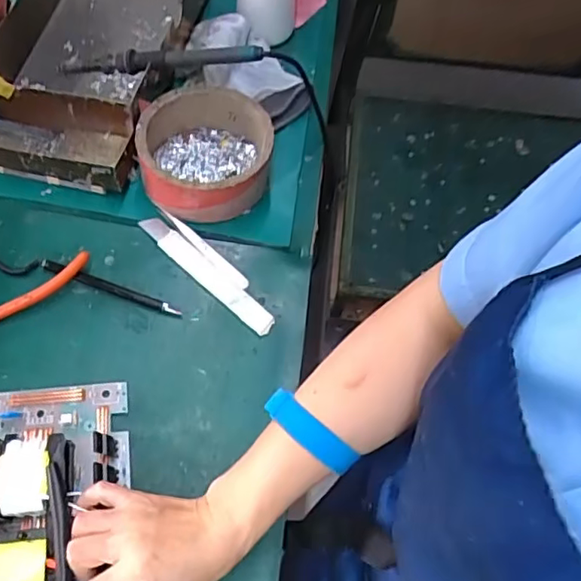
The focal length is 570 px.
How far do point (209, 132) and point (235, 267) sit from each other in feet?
0.51

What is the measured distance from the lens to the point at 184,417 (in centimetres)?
44.8

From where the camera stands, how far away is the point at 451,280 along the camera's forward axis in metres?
0.34

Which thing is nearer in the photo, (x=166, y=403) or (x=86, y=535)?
(x=86, y=535)

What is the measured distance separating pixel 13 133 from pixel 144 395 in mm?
296

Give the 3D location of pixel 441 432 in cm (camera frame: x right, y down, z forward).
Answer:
(6.5, 6.4, 26.5)

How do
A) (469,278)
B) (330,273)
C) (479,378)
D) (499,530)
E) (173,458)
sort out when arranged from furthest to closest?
(330,273)
(173,458)
(469,278)
(479,378)
(499,530)

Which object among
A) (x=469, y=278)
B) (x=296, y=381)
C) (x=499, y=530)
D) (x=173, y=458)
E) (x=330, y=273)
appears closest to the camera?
(x=499, y=530)

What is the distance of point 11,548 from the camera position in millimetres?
345

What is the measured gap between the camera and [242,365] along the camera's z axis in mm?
477

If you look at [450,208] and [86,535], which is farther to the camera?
[450,208]

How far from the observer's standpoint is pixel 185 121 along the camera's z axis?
561 millimetres

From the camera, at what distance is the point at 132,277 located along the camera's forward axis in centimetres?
49.4

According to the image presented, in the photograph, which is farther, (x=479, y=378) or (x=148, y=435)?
(x=148, y=435)

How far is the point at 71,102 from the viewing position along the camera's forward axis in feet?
1.64

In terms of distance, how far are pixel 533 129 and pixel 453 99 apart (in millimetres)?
190

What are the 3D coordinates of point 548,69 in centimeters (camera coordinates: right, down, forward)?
(57.5, -50.1, 146.0)

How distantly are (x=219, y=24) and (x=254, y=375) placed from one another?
14.02 inches

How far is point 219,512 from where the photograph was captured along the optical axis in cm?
36.5

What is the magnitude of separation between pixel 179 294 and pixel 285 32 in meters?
0.39

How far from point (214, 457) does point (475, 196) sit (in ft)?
3.32

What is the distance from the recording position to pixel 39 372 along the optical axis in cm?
44.2

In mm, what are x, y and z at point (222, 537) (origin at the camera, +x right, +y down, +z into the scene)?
(-44, 158, 355)
